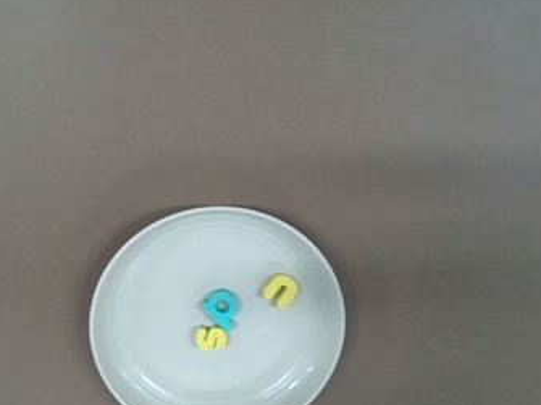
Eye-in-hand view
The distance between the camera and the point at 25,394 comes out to 20 inches.
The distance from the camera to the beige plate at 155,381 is 20 inches.
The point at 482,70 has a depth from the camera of 19 inches.
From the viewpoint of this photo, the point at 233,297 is 19 inches away.
